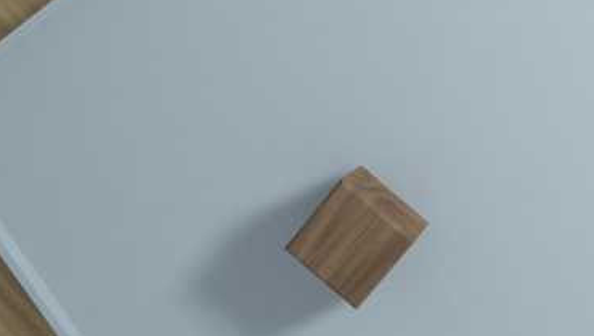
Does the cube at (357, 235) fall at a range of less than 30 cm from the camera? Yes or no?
no
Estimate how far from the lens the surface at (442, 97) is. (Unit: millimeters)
about 406 mm
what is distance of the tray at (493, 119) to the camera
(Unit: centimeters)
about 40.2 cm
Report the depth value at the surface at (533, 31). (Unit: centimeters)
about 39.4 cm
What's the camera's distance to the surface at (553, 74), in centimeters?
about 39.4 cm
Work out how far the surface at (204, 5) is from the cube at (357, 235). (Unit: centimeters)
about 11.2 cm
